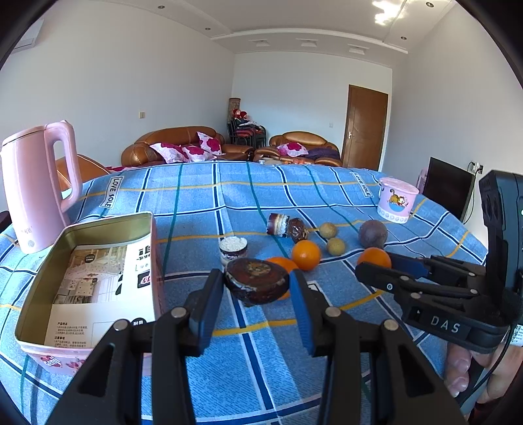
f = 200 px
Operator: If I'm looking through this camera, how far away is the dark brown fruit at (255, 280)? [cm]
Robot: about 11 cm
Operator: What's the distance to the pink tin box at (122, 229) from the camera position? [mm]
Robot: about 238 mm
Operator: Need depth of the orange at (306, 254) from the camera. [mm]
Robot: about 223 mm
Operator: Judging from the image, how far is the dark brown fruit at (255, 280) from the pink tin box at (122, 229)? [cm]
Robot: about 23 cm
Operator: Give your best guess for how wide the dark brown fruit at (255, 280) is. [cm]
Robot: about 4 cm
